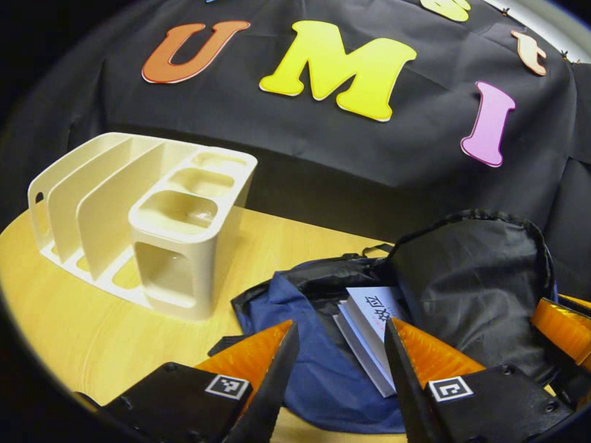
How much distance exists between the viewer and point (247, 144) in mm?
519

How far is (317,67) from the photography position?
44.3 centimetres

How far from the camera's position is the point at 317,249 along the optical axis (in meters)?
0.51

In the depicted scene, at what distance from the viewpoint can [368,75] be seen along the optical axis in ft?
1.43

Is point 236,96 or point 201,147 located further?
point 236,96

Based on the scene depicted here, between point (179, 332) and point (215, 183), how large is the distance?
219 millimetres

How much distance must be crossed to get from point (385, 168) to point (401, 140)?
89mm

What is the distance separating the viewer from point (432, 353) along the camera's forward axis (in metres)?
0.08

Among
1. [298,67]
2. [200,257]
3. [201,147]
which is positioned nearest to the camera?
[200,257]

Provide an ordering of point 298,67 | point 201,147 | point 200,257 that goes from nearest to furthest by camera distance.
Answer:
point 200,257 < point 201,147 < point 298,67

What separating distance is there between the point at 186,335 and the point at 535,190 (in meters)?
0.88

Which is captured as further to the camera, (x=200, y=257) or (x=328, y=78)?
(x=328, y=78)

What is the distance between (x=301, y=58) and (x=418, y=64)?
29.6 centimetres

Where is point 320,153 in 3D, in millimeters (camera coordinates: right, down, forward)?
(53, -179, 518)

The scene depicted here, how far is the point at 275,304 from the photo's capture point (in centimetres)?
26.9

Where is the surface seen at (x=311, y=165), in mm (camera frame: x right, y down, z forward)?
(34, -149, 529)

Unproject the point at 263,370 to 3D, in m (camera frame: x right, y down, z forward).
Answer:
(-0.018, 0.071, 0.081)

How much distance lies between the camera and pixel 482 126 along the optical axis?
40.7cm

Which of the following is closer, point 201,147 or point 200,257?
point 200,257

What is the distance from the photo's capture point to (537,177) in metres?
0.39

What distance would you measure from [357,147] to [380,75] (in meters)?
0.22

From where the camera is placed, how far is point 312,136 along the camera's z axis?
1.661ft

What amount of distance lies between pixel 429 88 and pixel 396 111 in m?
0.13
